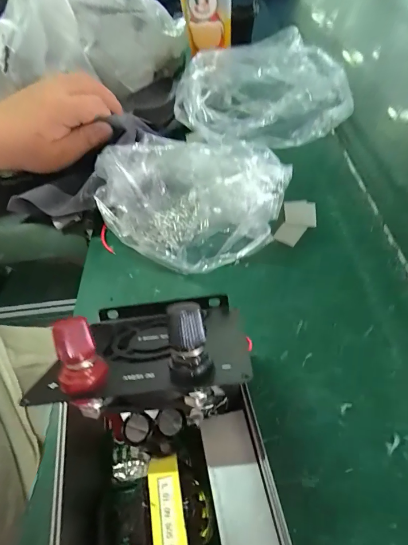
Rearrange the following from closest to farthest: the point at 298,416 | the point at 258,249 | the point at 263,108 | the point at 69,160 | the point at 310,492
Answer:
the point at 310,492, the point at 298,416, the point at 258,249, the point at 69,160, the point at 263,108

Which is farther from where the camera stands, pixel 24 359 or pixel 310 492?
pixel 24 359

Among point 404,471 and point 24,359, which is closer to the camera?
point 404,471

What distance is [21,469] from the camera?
288 millimetres

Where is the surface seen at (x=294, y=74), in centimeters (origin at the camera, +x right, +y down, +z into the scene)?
(10.2, -22.4, 37.2)

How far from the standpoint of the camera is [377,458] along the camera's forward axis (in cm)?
19.8

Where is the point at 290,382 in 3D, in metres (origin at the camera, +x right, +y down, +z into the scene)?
(0.060, 0.077, 0.231)

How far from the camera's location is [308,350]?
239mm

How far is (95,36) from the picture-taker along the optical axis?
0.46m

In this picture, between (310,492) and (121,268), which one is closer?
(310,492)

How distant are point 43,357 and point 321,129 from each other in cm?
40.4

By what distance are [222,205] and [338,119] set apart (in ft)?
0.65

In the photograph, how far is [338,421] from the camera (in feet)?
0.69

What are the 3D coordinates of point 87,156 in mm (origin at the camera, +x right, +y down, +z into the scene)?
(-120, -120, 340)

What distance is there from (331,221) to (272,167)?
99 millimetres

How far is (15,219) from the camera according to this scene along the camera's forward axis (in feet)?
1.16

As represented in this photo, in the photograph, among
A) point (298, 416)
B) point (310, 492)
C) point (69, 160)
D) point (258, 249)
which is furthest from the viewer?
point (69, 160)

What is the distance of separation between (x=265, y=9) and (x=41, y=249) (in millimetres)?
832

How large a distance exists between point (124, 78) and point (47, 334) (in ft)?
1.17

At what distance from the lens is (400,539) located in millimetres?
174

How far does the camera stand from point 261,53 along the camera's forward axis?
0.37 metres

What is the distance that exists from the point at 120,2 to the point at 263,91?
0.28m

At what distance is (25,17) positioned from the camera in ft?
1.18
